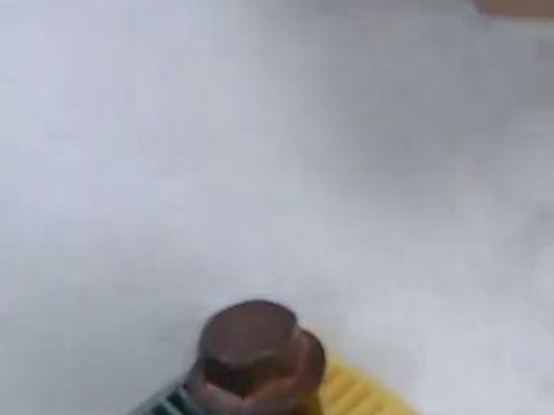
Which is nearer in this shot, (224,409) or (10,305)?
(224,409)

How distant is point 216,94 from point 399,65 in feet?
0.104

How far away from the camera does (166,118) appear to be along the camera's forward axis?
12.0 cm

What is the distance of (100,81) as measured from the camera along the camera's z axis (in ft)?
0.389

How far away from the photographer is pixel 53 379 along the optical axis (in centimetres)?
14.1

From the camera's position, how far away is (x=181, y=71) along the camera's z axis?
0.382ft

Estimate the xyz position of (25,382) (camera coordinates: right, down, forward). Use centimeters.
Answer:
(-5.4, 3.7, 14.2)

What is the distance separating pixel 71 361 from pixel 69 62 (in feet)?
0.201

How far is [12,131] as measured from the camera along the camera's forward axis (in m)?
0.123

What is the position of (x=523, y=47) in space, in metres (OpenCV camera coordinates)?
(0.041, -0.026, 0.110)

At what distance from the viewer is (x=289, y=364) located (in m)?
0.105

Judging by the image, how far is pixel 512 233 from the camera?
12.0cm

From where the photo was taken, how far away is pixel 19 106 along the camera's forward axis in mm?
122

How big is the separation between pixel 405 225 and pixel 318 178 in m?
0.018

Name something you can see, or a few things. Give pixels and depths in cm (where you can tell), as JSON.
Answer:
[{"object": "white table", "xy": [50, 119], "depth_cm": 12.2}, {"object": "copper-coloured metal bolt", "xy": [258, 355]}]

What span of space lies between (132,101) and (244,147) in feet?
0.069
